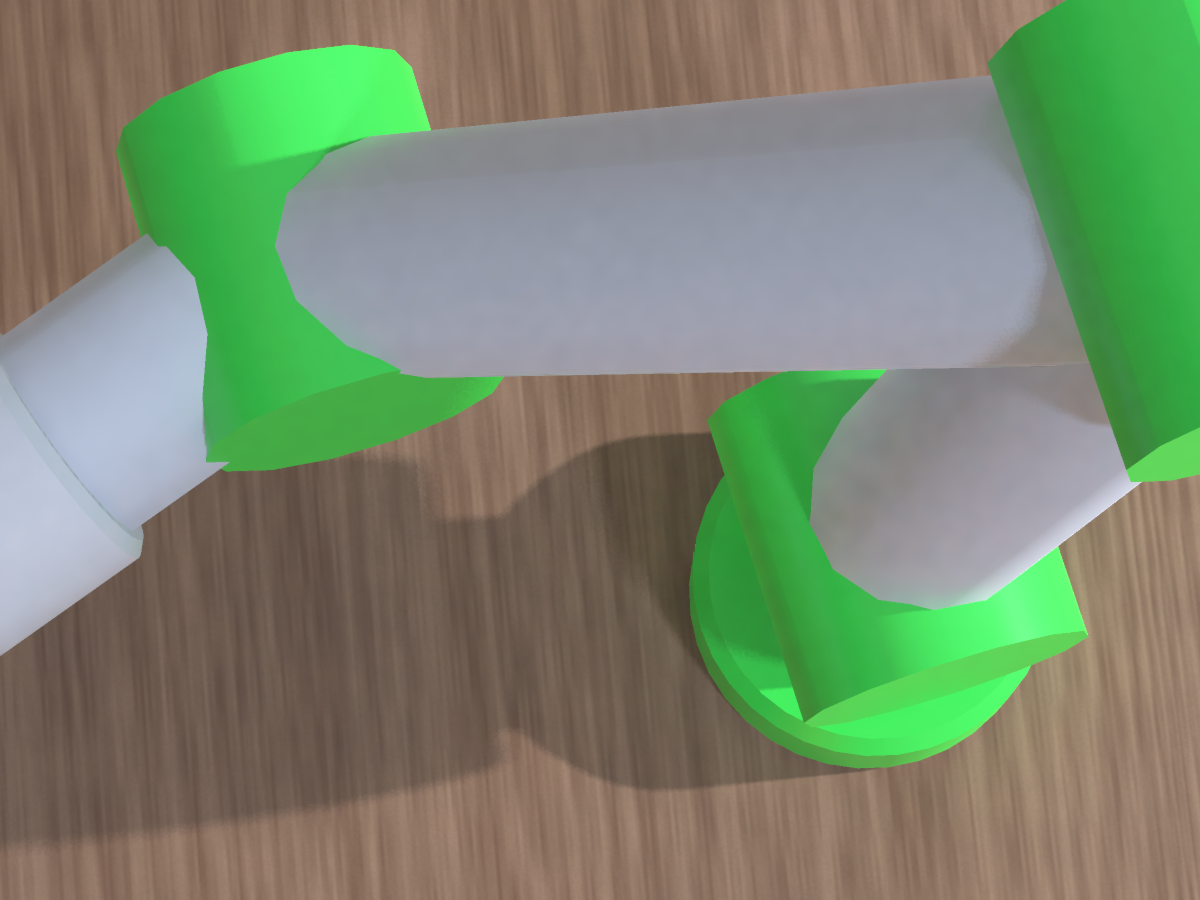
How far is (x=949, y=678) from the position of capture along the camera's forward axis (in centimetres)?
87.2

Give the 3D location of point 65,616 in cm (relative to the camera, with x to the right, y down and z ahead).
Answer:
(-14.4, 4.5, 97.5)

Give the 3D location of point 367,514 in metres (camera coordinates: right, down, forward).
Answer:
(-0.063, 0.018, 0.981)

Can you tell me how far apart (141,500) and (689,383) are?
20.6 centimetres

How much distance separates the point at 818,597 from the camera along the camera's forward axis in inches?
33.56

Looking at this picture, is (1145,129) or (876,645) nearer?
(1145,129)

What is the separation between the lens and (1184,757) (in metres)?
0.970

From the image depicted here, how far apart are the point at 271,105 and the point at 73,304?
66mm

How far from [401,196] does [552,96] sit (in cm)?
23.1

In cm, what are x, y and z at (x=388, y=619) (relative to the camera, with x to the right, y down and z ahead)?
(-5.7, 4.6, 97.5)

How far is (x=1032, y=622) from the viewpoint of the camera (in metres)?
0.845

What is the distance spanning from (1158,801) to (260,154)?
12.47 inches

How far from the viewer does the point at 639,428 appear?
98.7 centimetres

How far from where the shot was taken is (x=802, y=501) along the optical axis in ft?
2.800

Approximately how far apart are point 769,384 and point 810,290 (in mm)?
167

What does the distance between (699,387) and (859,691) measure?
0.542 ft

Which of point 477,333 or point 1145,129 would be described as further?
point 477,333

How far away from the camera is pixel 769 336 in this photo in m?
0.709

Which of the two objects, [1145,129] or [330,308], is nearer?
[1145,129]

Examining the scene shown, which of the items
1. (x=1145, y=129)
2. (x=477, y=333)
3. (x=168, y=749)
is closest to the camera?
(x=1145, y=129)

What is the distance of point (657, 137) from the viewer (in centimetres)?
73.1

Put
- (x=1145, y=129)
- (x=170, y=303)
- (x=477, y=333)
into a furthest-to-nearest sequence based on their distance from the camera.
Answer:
(x=170, y=303)
(x=477, y=333)
(x=1145, y=129)

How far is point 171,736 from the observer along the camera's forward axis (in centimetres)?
96.8
